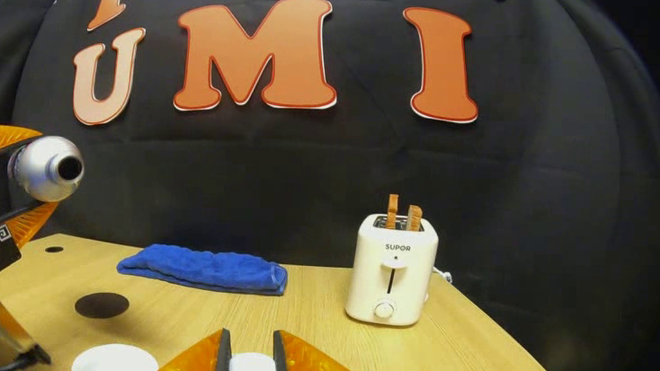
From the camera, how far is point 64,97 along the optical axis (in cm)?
58.1

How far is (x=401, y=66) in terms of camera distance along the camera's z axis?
1.721 ft

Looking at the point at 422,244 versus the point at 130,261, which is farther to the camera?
the point at 130,261

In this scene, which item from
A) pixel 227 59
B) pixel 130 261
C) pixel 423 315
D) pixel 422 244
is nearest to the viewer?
pixel 422 244

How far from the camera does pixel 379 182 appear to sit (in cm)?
58.0

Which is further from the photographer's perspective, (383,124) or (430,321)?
(383,124)

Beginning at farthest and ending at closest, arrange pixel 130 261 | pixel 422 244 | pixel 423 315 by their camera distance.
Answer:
pixel 130 261 → pixel 423 315 → pixel 422 244

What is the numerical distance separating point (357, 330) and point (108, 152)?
766 mm

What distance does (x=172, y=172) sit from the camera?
60.5 cm

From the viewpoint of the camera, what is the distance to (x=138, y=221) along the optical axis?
62.2cm

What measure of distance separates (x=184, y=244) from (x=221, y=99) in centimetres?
41.3

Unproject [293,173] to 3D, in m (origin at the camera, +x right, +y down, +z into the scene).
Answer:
(-0.075, -0.028, 0.594)

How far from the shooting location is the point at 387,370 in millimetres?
272

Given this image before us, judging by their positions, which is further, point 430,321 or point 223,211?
point 223,211

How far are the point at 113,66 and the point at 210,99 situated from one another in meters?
0.368

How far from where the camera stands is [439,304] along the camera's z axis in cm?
45.1

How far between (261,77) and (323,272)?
0.500 meters

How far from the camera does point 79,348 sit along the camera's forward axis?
7.75 inches

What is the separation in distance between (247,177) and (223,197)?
0.079 metres

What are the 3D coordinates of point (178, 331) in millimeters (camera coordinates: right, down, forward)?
(-198, 232, 309)

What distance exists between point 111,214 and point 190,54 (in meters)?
0.540

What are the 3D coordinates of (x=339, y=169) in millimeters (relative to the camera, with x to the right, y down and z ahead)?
(20, -37, 585)

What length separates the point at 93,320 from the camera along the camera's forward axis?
0.266 metres
